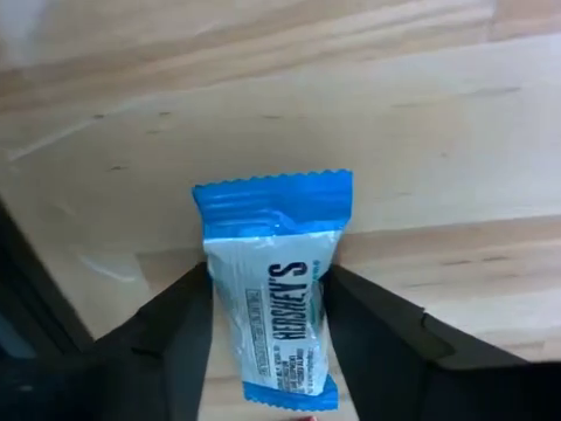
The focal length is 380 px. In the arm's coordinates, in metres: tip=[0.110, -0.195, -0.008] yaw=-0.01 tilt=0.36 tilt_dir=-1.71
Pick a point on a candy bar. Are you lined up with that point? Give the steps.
Candy bar: at (275, 297)
Going straight down, the gripper lands at: (270, 280)
Offset right in the picture: about 0.001 m
Offset up in the picture: about 0.006 m (as if seen from straight overhead; perspective puts the point's pixel below the landing spot)
Picture right, in the arm's axes = (cos(yaw), sin(yaw)) = (cos(-0.01), sin(-0.01)) = (1.000, -0.010)
Picture up, in the arm's axes = (-sin(yaw), cos(yaw)) = (0.010, 1.000)
Move = offset right * picture right + offset up * picture up = 0.001 * (1.000, -0.010) + 0.006 * (0.010, 1.000) = (0.001, 0.006) m
Goal = tip + move = (0.110, -0.195) + (0.001, 0.006) = (0.111, -0.189) m
Distance to move = sqrt(0.001^2 + 0.006^2) = 0.006 m
Lined up (within 0.02 m)? 0.006 < 0.02, so yes
